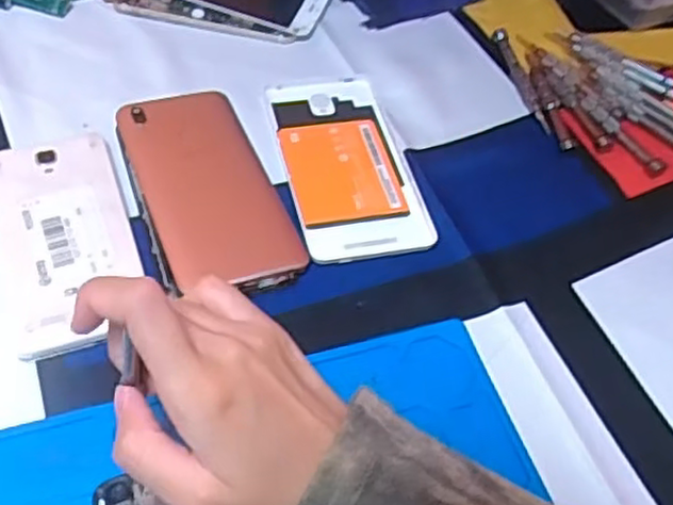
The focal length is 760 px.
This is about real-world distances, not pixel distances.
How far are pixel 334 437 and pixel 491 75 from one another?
343mm

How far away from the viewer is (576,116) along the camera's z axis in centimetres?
52.1

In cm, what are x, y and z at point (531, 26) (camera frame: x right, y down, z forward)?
(14.8, -17.2, 58.6)

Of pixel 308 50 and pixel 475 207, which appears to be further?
pixel 308 50

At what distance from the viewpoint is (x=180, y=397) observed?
261mm

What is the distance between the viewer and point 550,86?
54.1 centimetres

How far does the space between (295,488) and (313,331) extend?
0.443 feet

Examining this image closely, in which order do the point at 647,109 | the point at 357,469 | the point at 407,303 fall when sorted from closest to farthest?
the point at 357,469 → the point at 407,303 → the point at 647,109

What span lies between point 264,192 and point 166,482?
0.219 m

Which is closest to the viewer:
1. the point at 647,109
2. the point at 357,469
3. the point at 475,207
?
the point at 357,469

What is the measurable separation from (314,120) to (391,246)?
0.112m

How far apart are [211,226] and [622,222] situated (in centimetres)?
25.3

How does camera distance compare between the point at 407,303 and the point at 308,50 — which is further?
the point at 308,50

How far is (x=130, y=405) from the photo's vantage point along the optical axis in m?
0.283

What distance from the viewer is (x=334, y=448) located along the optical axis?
0.289 meters

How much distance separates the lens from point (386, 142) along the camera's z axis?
49.3 cm

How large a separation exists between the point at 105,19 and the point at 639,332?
41.0 cm

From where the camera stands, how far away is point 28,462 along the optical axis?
34.8 cm

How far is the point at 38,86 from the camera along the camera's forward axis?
0.494 metres

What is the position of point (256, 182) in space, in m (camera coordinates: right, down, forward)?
(-0.048, -0.042, 0.456)

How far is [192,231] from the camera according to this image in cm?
43.0

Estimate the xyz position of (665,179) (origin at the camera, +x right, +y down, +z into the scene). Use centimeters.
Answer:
(21.2, -4.7, 50.1)

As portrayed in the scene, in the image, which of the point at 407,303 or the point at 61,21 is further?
the point at 61,21
